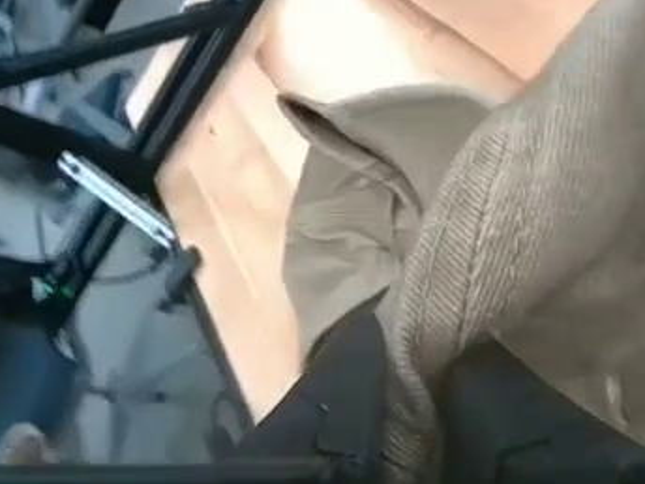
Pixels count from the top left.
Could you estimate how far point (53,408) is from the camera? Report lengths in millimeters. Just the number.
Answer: 1697
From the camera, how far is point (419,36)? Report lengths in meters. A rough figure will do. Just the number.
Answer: 0.48
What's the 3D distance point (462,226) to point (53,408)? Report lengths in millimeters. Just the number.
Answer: 1834
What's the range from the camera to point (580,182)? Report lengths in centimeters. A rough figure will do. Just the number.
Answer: 10
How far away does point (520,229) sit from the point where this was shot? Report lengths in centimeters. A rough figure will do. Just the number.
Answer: 9
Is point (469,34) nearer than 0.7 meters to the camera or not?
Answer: yep
